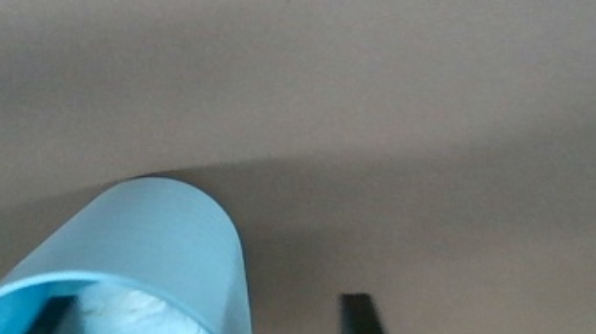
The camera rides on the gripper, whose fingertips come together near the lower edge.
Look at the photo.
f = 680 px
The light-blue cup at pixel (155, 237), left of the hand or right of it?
left
